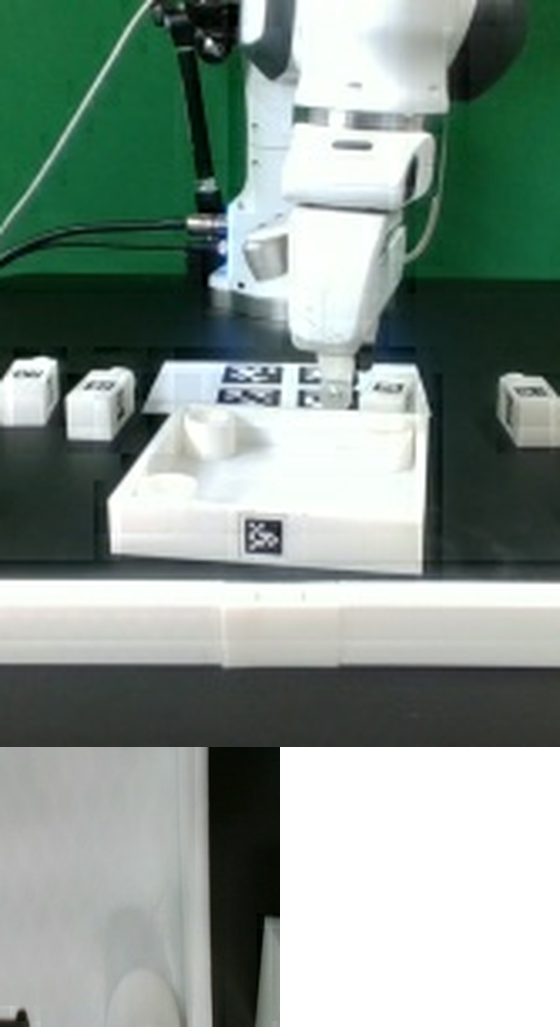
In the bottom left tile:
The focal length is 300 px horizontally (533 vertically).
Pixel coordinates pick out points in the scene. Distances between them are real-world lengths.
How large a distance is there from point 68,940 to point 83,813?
0.032 meters

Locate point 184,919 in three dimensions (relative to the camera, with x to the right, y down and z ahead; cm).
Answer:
(1.9, 0.8, 13.0)

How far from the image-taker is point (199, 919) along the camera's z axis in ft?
0.422

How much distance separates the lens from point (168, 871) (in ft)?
0.418

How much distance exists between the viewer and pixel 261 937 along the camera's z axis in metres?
0.131

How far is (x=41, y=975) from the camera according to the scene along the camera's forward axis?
0.134 metres

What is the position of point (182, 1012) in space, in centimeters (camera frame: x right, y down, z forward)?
(1.9, 3.1, 13.6)

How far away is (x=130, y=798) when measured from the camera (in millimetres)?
122

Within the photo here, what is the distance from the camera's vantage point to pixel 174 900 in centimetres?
12.9

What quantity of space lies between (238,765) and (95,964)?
0.075 meters

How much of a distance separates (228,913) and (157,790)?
0.140 feet

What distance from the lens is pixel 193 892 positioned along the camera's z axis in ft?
0.417

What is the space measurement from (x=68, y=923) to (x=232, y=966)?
0.072m

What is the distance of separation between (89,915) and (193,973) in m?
0.047

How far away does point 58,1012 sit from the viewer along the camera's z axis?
0.450ft

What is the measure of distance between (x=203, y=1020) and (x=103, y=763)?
76 mm

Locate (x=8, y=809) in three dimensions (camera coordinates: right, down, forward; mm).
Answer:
(-53, -18, 123)

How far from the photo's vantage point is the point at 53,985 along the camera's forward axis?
0.443ft
